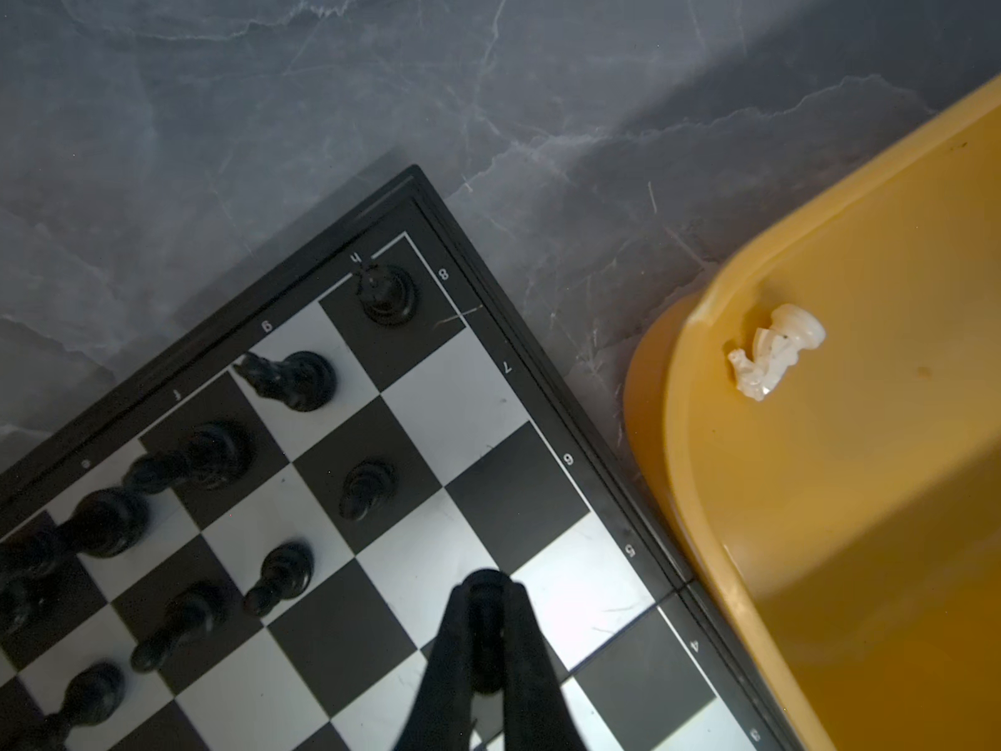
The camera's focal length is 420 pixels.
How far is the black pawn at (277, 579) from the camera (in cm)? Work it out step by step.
Physical size ≈ 1.4 cm
Opposite edges: (261, 571), (302, 593)
Apparent size = sqrt((302 - 261)^2 + (593 - 571)^2) = 47 px
Distance = focal length * physical size / apparent size = 420 * 1.4 / 47 = 12.5 cm
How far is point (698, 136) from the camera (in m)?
0.16
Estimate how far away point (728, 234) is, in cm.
16.3
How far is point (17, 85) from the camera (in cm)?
15.6
